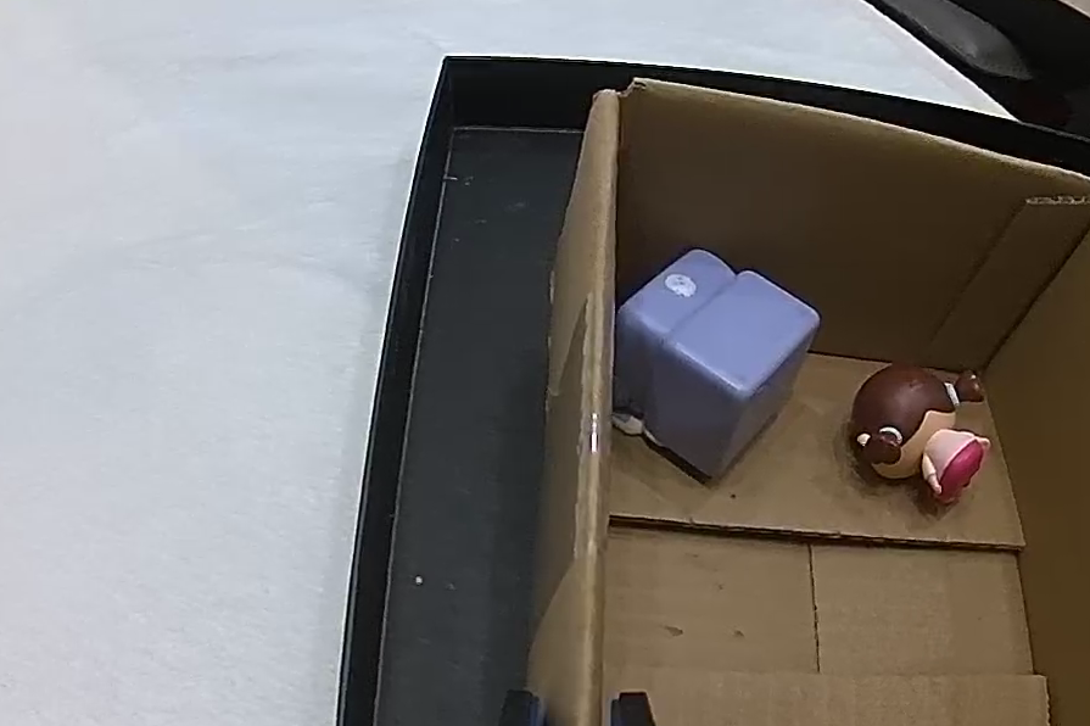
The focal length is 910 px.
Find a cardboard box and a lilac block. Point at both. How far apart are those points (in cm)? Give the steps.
Cardboard box: at (1051, 638), depth ≈ 23.1 cm
Lilac block: at (720, 380), depth ≈ 22.6 cm
Gap across the image ≈ 12.1 cm
Depth gap = 23.1 − 22.6 = 0.5 cm
Total distance = √(gap across the image² + depth gap²) = √(12.1² + 0.5²) = 12.1 cm
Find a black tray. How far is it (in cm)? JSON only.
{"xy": [442, 571], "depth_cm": 25.2}
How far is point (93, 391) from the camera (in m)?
0.27
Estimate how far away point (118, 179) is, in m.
0.32
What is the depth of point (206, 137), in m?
0.34
